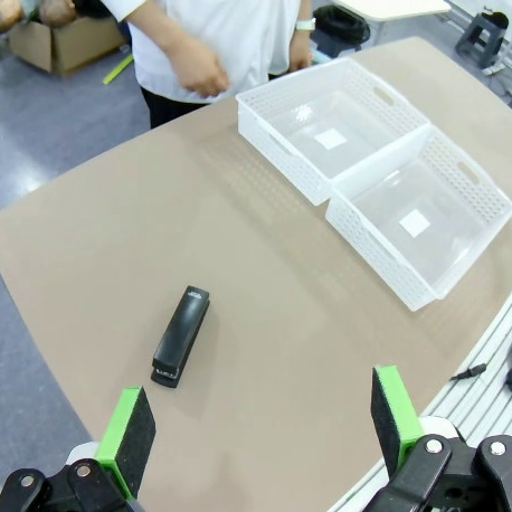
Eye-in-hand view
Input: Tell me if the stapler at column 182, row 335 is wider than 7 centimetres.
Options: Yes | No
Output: No
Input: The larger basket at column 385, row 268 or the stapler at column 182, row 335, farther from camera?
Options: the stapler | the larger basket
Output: the larger basket
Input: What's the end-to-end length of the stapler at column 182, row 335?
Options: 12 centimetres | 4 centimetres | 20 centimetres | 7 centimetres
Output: 12 centimetres
